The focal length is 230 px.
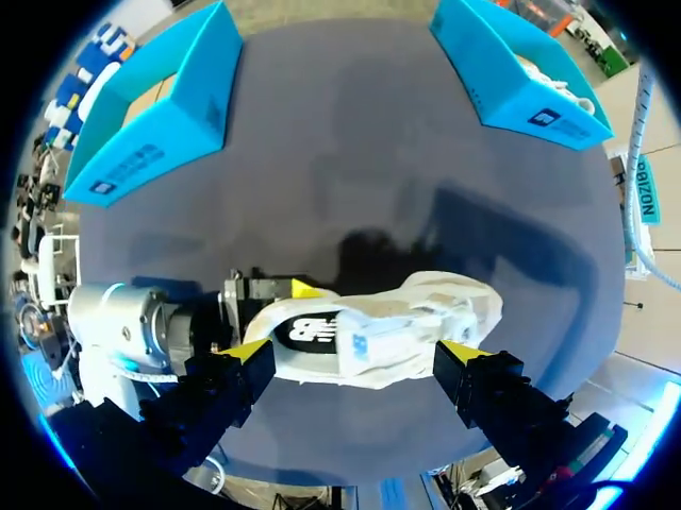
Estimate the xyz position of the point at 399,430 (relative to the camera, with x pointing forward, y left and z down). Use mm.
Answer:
(279, -71, 273)

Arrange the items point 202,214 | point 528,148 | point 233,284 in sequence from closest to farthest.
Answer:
point 233,284
point 202,214
point 528,148

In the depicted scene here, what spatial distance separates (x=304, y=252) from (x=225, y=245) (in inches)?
4.43

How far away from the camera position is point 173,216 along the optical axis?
0.256 metres

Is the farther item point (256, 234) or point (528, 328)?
point (528, 328)

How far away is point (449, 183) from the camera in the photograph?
27.5cm

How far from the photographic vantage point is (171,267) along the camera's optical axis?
258 millimetres

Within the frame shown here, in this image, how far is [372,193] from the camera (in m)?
0.270

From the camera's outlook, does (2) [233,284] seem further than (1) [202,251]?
No

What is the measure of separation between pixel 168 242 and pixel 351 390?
13.86 inches

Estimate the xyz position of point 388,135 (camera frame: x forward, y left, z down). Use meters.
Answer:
(0.269, -0.046, -0.172)

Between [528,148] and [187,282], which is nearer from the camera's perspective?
[187,282]

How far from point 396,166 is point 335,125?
101 mm

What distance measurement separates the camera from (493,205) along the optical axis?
0.914ft

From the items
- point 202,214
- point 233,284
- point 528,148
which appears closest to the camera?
point 233,284

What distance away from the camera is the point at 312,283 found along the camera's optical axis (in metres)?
0.269

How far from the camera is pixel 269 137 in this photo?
26.2cm

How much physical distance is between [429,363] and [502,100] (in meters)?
0.354

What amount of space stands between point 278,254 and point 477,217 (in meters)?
0.272

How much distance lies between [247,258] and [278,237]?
50mm

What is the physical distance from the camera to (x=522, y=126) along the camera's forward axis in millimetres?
256

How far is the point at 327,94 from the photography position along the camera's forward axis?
0.263 meters

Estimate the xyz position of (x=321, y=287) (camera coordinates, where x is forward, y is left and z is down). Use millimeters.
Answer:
(270, 41, 32)
